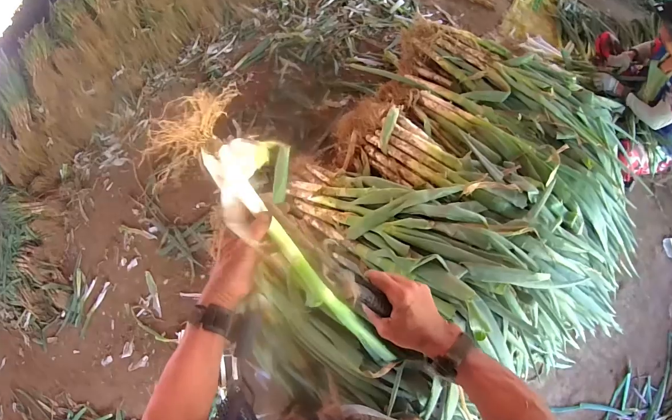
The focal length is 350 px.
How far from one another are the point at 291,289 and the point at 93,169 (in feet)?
6.734

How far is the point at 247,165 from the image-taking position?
1.504 feet

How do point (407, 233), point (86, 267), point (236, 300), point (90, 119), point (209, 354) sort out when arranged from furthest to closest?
point (90, 119)
point (86, 267)
point (407, 233)
point (236, 300)
point (209, 354)

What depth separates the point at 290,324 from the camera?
0.830 m

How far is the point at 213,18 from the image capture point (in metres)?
2.230

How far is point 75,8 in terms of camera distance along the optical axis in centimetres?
171.2

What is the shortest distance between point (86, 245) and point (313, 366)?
182.2 centimetres

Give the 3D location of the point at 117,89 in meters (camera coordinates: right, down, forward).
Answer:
(-1.580, -0.927, 2.115)

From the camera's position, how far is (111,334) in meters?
1.561

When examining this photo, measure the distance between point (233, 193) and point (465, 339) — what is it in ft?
1.205

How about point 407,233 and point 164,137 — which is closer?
point 164,137

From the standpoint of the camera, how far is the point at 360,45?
1.951 metres

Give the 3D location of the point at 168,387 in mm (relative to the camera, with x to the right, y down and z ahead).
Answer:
(-192, 212, 341)

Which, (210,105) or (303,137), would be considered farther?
(303,137)

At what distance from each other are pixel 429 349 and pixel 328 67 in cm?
181.0

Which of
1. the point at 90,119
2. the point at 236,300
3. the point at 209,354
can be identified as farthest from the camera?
the point at 90,119

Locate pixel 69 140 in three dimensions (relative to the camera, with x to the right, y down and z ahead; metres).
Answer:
(-1.939, -0.544, 2.000)

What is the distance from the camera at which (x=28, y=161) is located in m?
1.813

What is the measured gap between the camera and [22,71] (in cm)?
162.4

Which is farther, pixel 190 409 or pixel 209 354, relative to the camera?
pixel 209 354

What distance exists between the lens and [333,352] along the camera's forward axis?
74.2 centimetres

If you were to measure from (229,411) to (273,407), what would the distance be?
116.5 cm

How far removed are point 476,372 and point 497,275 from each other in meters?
0.256
